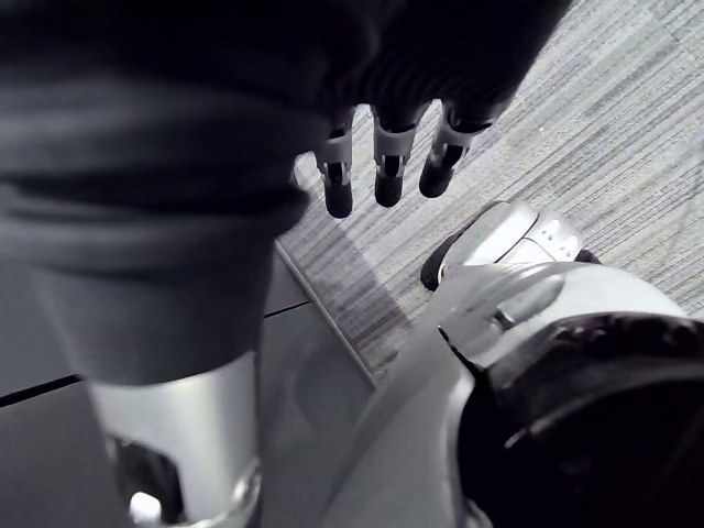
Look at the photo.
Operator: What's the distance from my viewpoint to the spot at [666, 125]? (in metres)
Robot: 0.435 m or so.
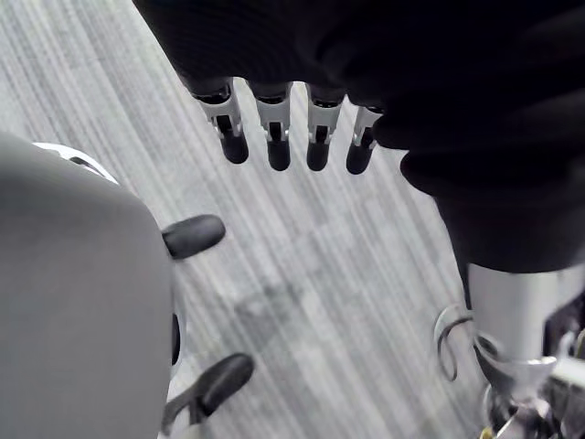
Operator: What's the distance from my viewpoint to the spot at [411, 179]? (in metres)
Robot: 0.074 m or so.
